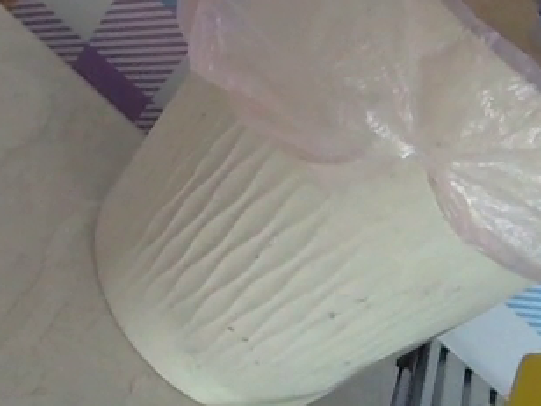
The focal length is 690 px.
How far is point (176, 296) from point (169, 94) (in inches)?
11.56

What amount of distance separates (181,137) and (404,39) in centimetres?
16.6

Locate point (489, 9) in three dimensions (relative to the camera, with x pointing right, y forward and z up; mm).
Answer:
(153, 504, 137)

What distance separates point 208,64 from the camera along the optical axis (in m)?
0.343

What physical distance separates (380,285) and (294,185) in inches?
2.69

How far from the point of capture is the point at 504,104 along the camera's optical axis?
0.287 metres

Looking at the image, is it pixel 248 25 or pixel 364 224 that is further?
pixel 364 224

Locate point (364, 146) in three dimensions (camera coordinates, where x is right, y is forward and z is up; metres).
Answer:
(0.041, 0.316, 0.025)

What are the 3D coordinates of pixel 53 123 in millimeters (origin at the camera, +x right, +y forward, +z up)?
(-177, 544, 64)

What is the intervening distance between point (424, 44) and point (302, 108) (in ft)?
0.196

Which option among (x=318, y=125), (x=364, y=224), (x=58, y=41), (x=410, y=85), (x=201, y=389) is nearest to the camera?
(x=410, y=85)

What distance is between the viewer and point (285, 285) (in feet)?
1.261

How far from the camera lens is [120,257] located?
0.457 metres

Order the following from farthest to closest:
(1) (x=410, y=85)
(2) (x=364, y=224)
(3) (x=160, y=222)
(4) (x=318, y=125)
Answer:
(3) (x=160, y=222)
(2) (x=364, y=224)
(4) (x=318, y=125)
(1) (x=410, y=85)

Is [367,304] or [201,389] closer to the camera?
[367,304]

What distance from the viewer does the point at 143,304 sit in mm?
445

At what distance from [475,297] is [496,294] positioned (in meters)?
0.012

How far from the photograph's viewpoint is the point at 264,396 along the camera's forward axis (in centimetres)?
46.2

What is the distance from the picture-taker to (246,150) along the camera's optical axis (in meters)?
0.364

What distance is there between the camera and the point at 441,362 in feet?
2.236

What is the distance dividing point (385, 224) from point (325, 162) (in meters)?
0.041

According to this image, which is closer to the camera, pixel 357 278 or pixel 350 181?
pixel 350 181

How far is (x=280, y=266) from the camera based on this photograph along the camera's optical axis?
1.243 ft
